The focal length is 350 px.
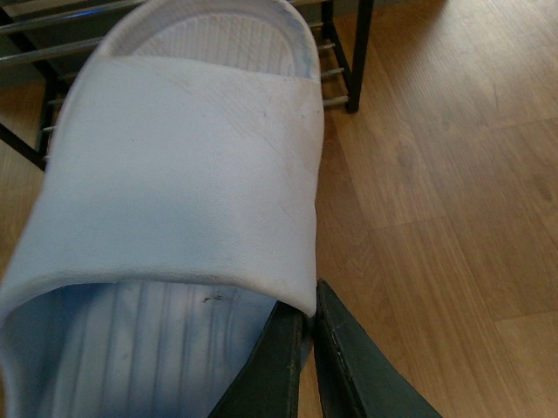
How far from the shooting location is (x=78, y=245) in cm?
7.3

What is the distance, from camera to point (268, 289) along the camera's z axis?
0.080m

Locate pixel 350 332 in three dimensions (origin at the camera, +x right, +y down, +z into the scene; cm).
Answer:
(1.5, 2.6, 7.5)

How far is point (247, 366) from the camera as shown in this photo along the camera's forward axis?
65 mm

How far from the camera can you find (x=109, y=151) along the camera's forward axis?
0.088 meters

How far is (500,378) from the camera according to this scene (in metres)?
0.395

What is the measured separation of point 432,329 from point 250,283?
1.381 feet

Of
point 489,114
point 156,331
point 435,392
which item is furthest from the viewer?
point 489,114

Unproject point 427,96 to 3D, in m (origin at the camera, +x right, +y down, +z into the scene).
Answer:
(0.248, -0.196, 0.576)

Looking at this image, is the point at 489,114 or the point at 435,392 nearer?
the point at 435,392

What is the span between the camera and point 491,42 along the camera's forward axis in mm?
621

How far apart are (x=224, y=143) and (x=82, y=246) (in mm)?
40

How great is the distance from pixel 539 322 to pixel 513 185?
0.190 meters

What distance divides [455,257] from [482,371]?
140 mm

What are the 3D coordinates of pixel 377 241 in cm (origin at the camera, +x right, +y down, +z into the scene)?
(13.5, 3.9, 48.0)

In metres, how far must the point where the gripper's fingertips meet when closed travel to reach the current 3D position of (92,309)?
0.066

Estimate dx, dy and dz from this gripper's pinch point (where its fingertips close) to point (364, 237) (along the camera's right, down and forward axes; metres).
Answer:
(0.110, 0.011, 0.383)

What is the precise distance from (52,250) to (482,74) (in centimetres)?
69.2

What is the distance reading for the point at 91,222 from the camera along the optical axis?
3.01 inches

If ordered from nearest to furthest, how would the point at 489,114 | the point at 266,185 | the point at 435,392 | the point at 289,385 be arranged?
the point at 289,385
the point at 266,185
the point at 435,392
the point at 489,114

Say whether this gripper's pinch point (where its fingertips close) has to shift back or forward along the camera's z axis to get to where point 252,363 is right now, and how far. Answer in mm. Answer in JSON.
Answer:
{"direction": "back", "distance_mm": 35}

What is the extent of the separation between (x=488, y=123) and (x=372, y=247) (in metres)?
0.284

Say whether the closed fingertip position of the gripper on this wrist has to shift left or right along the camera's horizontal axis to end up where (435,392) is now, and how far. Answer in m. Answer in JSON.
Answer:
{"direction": "right", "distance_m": 0.170}

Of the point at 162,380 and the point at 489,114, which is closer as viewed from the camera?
the point at 162,380

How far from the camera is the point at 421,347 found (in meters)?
0.416

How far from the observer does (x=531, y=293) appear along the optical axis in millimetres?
433

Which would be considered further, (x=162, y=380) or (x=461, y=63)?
(x=461, y=63)
